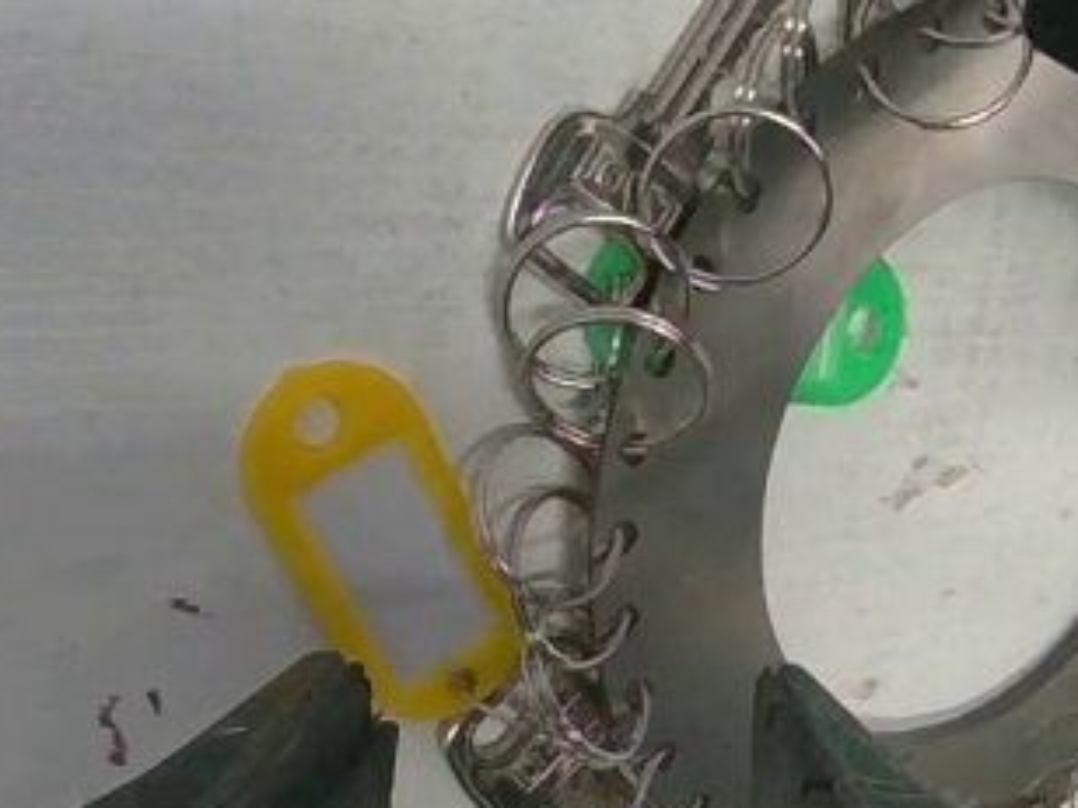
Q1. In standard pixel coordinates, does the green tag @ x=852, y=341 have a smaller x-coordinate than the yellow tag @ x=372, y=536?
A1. no

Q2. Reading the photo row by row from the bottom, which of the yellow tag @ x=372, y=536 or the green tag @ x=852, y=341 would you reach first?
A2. the yellow tag

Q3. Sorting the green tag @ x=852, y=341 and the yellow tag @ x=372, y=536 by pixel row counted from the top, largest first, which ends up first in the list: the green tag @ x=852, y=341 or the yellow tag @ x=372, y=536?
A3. the yellow tag

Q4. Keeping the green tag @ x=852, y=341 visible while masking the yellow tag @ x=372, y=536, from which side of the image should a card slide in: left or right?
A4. left

